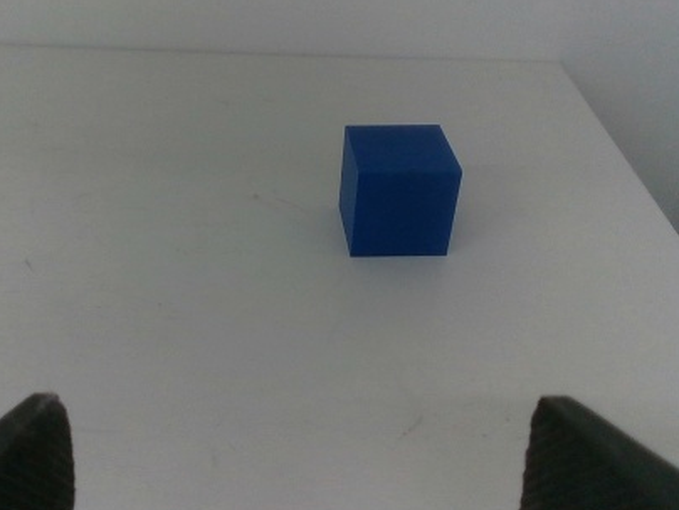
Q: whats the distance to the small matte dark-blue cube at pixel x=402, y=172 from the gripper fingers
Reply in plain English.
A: Looks like 268 millimetres.
